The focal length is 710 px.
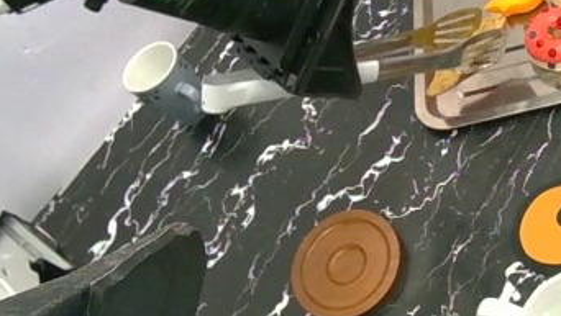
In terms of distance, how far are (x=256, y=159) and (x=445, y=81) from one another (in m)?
0.229

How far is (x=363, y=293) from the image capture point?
24.91 inches

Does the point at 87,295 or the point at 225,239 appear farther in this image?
the point at 225,239

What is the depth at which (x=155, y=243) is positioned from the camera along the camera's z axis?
13.3 cm

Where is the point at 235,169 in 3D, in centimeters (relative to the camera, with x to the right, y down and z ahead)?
(-4.5, 1.3, 81.3)

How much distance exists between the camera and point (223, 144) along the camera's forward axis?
0.844 metres

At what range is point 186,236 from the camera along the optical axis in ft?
0.479

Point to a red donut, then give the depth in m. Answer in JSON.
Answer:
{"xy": [555, 38], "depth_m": 0.644}

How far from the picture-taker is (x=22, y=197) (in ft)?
3.202

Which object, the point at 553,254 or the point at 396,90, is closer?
the point at 553,254

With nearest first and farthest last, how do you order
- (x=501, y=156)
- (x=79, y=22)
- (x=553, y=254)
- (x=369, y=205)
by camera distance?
(x=553, y=254)
(x=501, y=156)
(x=369, y=205)
(x=79, y=22)

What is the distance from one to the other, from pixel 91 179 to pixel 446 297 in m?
0.504

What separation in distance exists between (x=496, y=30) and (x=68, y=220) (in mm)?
557

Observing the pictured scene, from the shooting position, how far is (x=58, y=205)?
93.9cm

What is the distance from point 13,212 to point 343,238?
0.487 meters

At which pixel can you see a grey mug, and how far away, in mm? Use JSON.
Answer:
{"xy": [166, 76], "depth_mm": 812}

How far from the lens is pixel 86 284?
0.367 feet

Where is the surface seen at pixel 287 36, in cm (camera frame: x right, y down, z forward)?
(0.7, -8.3, 49.7)

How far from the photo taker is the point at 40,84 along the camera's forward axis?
3.083 feet
